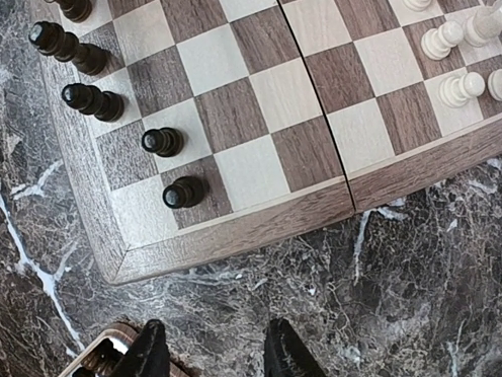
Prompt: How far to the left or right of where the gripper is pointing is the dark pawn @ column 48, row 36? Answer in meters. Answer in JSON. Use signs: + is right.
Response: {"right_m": -0.074}

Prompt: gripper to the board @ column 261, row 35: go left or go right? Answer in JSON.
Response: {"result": "right"}

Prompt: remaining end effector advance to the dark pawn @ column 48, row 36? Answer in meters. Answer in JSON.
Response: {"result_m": 0.082}

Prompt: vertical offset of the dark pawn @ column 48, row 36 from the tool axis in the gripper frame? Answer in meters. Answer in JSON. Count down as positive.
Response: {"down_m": -0.078}

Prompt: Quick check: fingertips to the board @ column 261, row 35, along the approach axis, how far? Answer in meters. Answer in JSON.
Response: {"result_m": 0.116}

